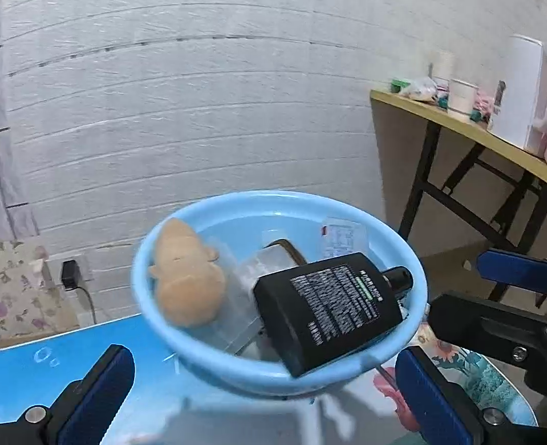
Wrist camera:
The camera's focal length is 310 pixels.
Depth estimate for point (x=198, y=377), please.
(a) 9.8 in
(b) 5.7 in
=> (a) 9.8 in
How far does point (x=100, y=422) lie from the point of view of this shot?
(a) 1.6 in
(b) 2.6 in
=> (b) 2.6 in
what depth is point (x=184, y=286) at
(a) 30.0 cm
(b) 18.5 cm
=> (b) 18.5 cm
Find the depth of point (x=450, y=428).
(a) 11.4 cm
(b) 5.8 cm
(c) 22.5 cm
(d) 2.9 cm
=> (b) 5.8 cm
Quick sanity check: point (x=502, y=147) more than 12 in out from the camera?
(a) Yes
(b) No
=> (a) Yes
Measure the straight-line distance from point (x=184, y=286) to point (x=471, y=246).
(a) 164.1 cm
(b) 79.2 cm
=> (a) 164.1 cm
